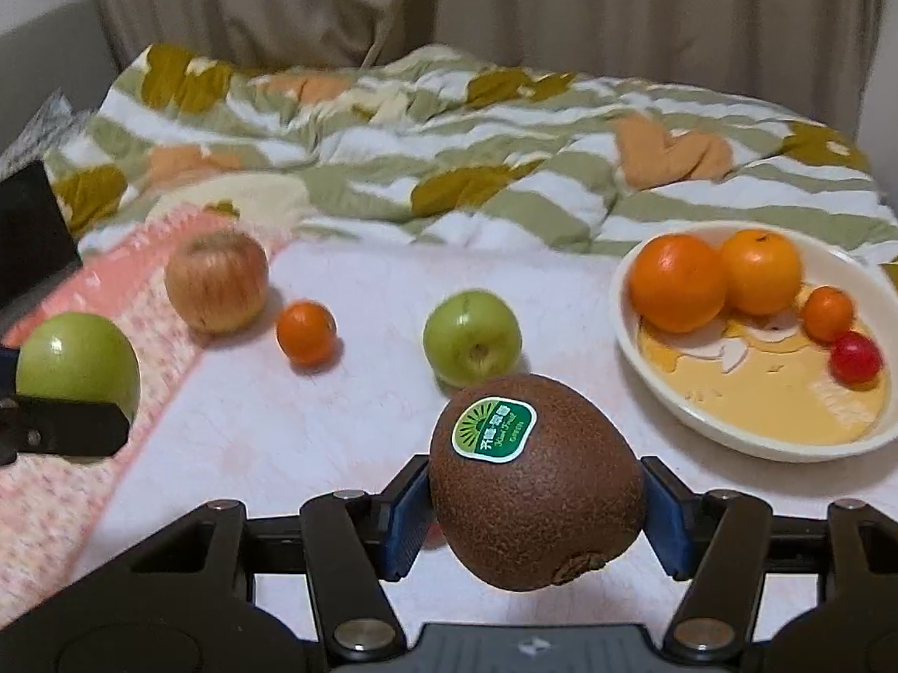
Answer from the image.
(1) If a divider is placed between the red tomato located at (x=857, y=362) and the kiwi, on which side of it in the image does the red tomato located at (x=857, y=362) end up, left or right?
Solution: right
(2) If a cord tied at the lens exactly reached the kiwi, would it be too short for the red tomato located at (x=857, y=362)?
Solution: yes
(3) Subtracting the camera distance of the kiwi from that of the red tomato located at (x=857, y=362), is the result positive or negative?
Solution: positive
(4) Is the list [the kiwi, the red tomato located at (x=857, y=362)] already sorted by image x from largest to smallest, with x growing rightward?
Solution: no
